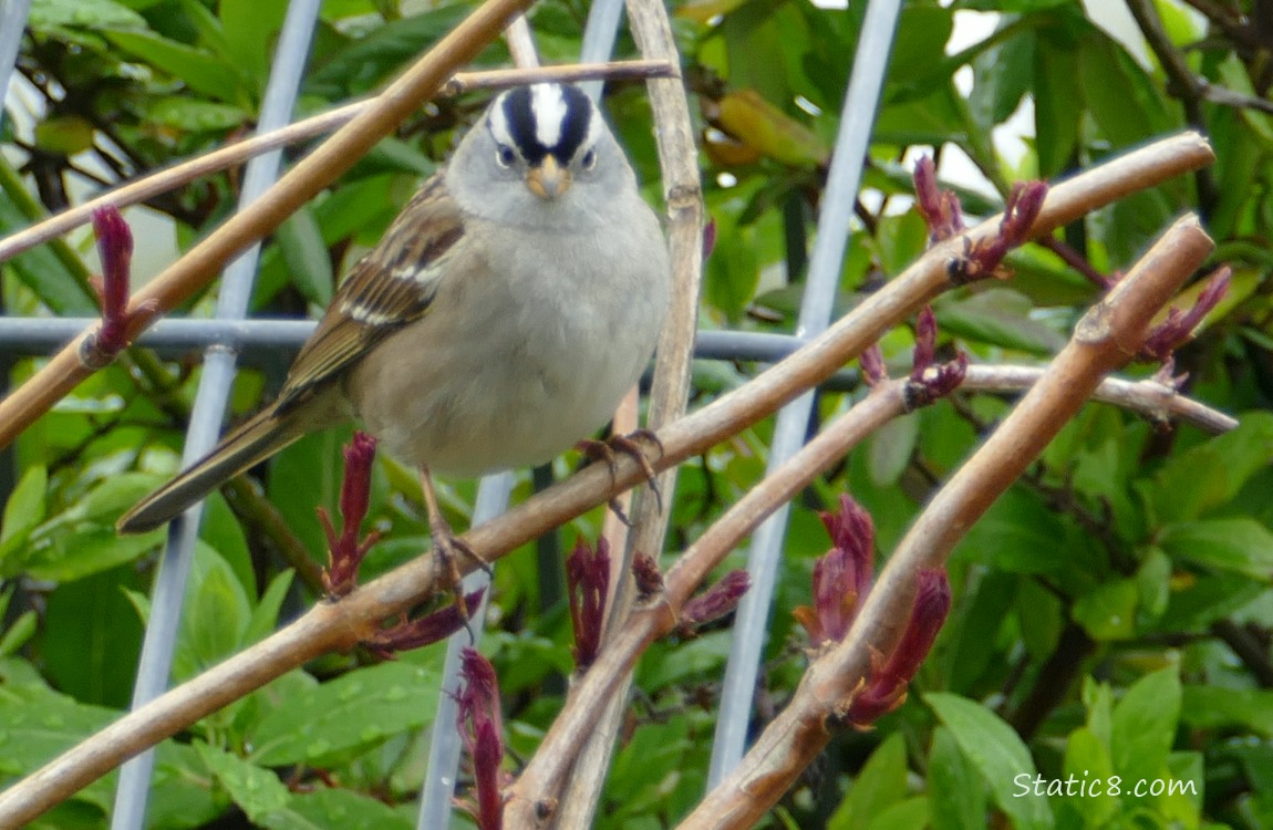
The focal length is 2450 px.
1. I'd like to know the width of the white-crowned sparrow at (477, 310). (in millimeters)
That'd be about 68 mm.
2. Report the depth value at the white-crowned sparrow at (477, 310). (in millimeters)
Approximately 571 mm.
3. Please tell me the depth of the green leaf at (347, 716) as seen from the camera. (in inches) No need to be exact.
Close to 21 in.
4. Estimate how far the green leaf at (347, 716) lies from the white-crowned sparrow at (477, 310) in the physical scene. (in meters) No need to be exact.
Somewhere around 0.10 m.
